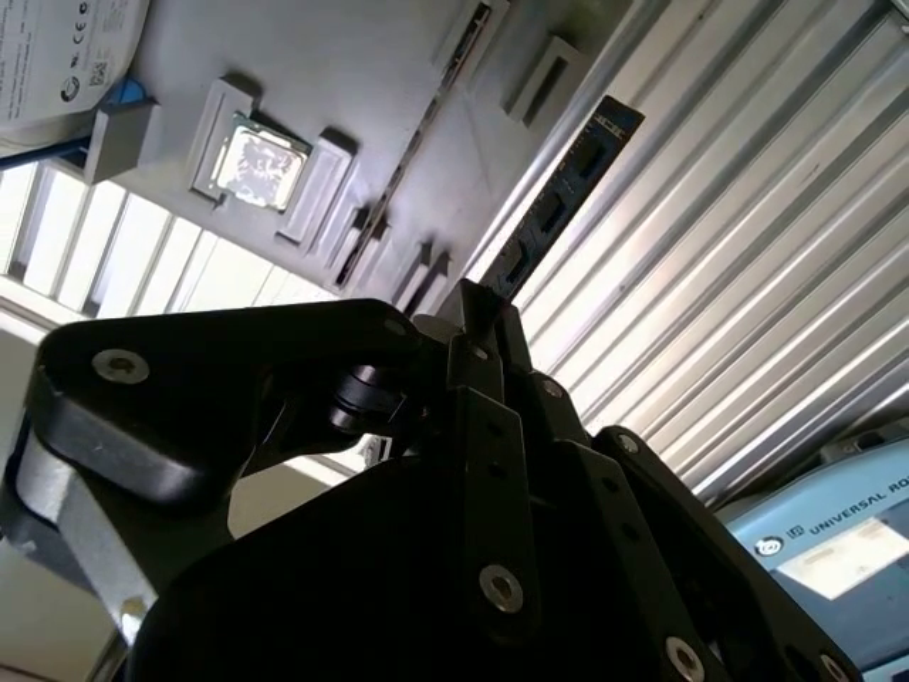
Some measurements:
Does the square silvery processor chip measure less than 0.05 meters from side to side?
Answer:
yes
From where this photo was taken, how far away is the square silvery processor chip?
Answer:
The image puts the square silvery processor chip at a depth of 0.253 meters.
